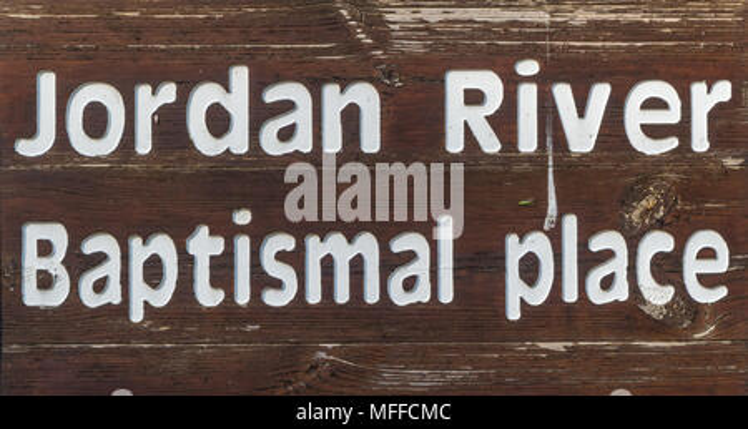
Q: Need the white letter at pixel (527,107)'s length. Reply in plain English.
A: Approximately 0.10 metres.
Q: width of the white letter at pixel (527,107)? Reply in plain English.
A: I'd put it at 0.02 metres.
